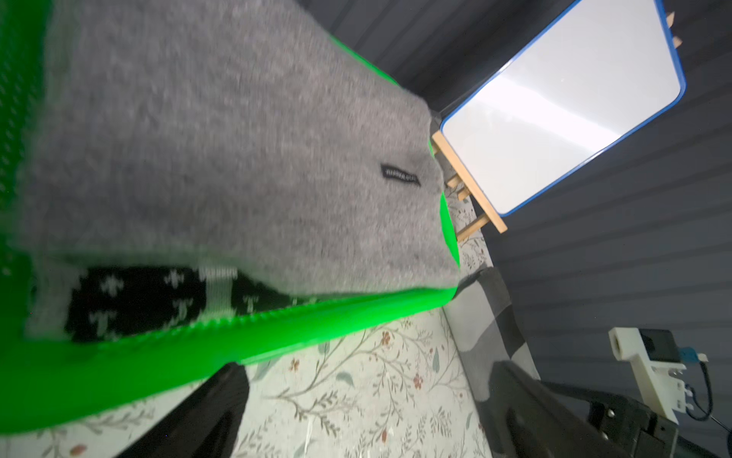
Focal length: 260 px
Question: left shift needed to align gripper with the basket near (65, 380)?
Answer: yes

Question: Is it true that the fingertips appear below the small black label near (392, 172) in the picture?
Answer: yes

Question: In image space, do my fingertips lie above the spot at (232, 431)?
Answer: yes

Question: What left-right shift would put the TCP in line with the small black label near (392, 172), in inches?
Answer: 1.1 right

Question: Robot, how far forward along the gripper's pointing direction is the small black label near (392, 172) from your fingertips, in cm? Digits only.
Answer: 18.9

